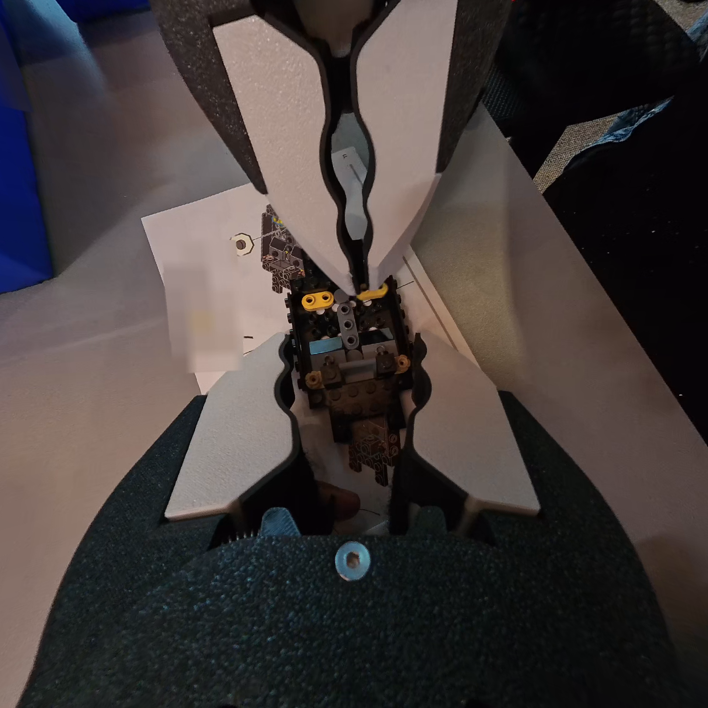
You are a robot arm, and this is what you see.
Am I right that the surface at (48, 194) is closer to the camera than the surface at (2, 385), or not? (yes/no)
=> no
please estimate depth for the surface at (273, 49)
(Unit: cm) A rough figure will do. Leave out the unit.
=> 8
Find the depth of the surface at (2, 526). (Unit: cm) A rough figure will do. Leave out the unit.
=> 13
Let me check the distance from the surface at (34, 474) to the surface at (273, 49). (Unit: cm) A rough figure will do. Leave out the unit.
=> 19
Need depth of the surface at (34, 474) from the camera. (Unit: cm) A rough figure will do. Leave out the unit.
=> 13
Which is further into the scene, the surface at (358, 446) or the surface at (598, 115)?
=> surface at (598, 115)
